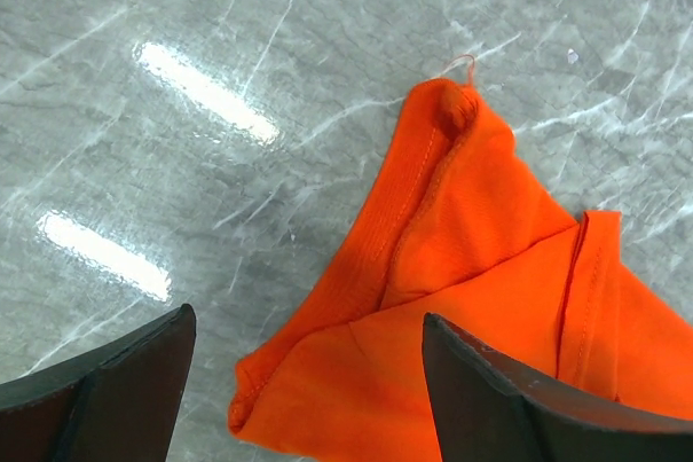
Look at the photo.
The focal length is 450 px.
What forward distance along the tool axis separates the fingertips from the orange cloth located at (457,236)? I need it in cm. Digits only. 7.9
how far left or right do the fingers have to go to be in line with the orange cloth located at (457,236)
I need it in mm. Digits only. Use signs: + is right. +73
